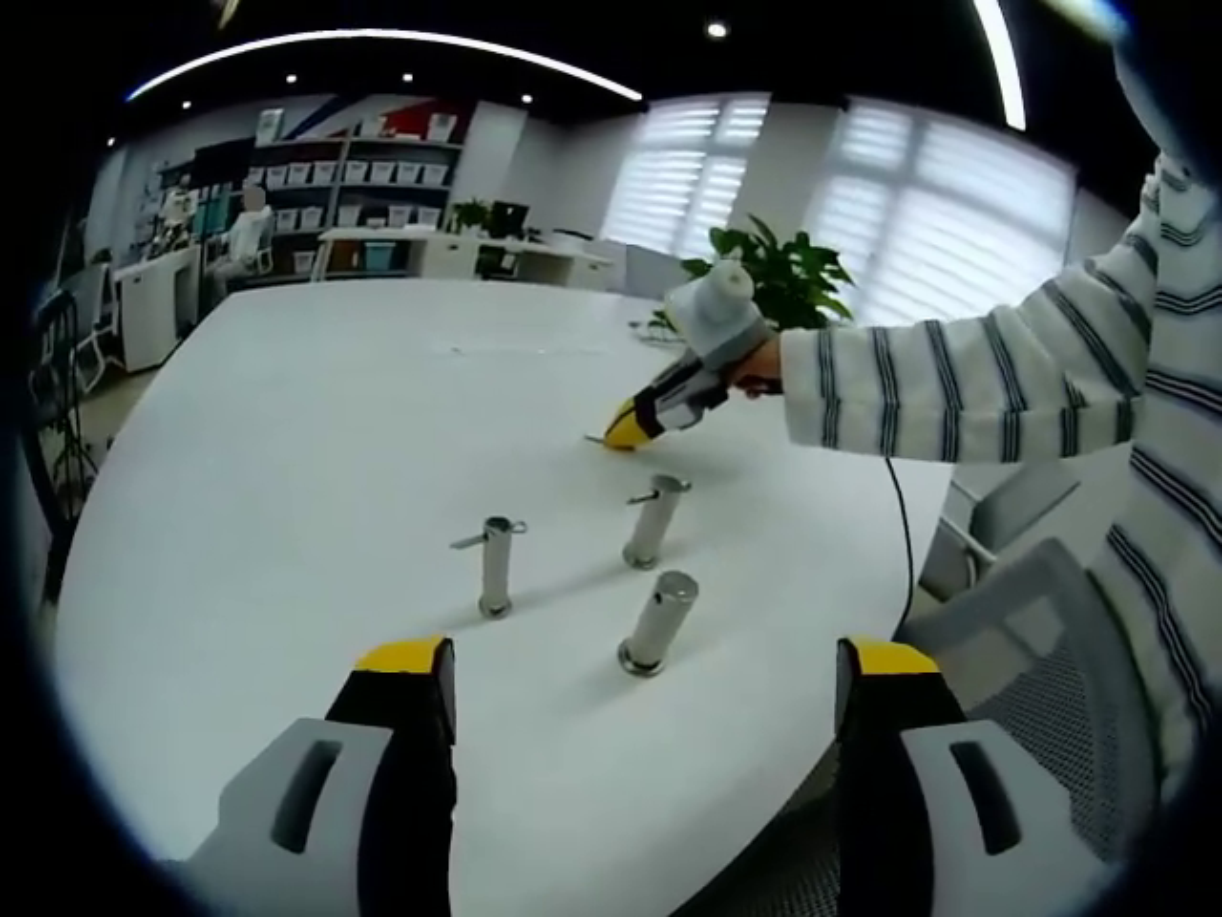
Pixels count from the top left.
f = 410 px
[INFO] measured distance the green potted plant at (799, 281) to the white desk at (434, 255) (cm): 250.8
